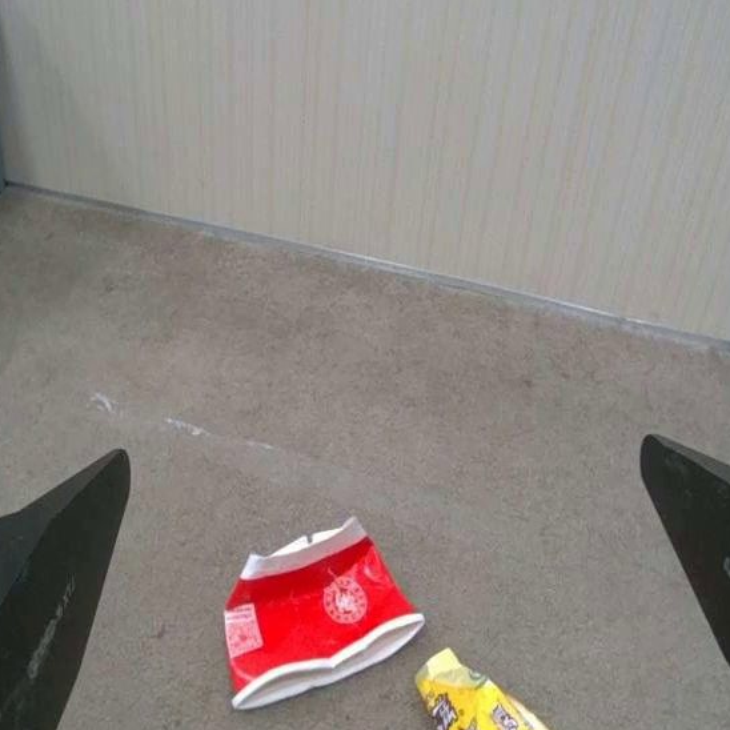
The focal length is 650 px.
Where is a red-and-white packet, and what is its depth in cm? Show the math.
Position in the image: (316, 610)
Opposite edges: (227, 642), (393, 581)
Apparent size = √((393 − 227)² + (642 − 581)²) = 177 px
Physical size ≈ 15.2 cm
Distance from the camera = focal length × physical size / apparent size = 650 × 15.2 / 177 = 55.8 cm
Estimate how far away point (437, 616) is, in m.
0.59
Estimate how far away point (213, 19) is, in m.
0.96
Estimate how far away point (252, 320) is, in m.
0.91
